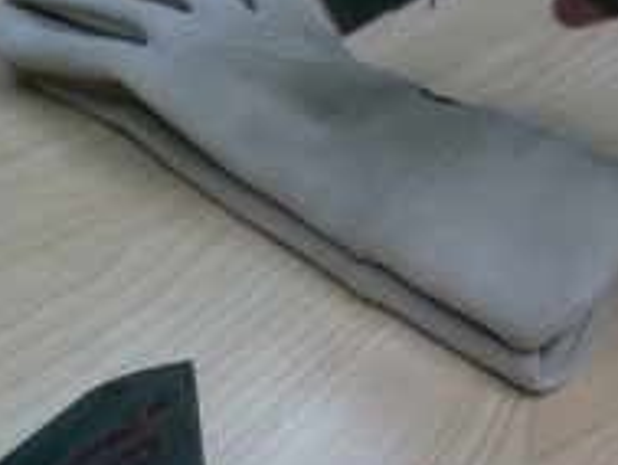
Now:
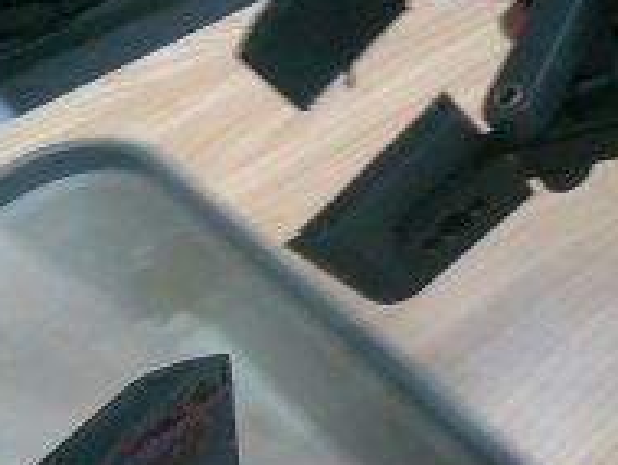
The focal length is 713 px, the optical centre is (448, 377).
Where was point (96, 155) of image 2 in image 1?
out of view
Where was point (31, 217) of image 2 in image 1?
out of view
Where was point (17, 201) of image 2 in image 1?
out of view
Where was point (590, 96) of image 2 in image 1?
moved
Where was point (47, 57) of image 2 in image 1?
out of view
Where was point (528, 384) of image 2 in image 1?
out of view
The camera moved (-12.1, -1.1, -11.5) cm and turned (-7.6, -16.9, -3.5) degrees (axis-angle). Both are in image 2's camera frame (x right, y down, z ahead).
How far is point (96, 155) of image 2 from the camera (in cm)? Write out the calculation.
Same point in image 1: out of view, so can't triangulate
Estimated depth ≈ 25.8 cm
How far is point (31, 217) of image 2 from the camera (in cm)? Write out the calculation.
Same point in image 1: out of view, so can't triangulate
Estimated depth ≈ 26.1 cm
